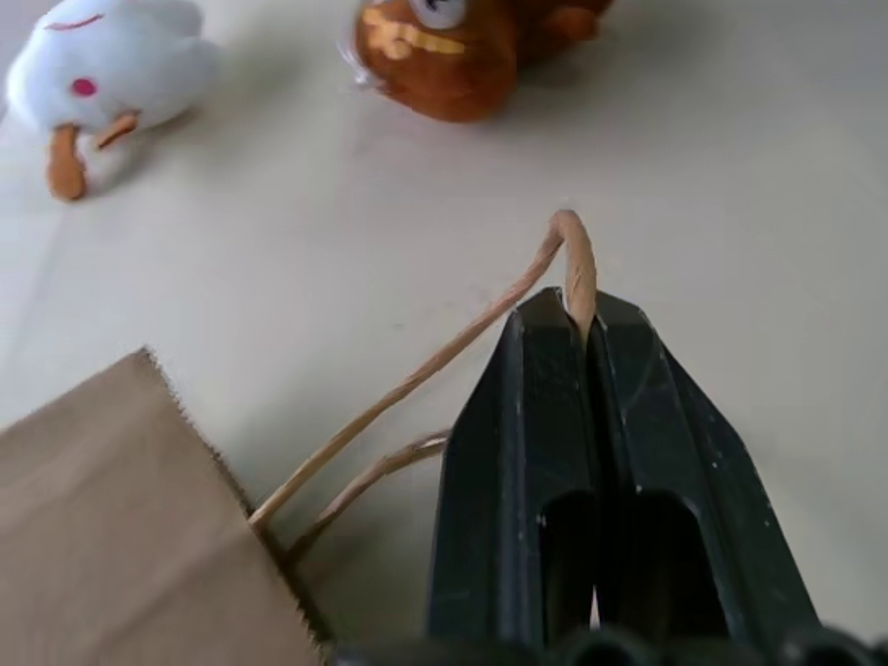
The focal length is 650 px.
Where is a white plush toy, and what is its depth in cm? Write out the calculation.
Pixel: (109, 61)
Opposite edges: (35, 129), (190, 0)
Size in pixels = sqrt((190 - 35)^2 + (129 - 0)^2) = 202 px
Physical size ≈ 8.1 cm
Distance = focal length * physical size / size in pixels = 650 * 8.1 / 202 = 26.1 cm
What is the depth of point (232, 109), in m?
0.272
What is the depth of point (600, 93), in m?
0.228
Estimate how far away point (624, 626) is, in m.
0.066
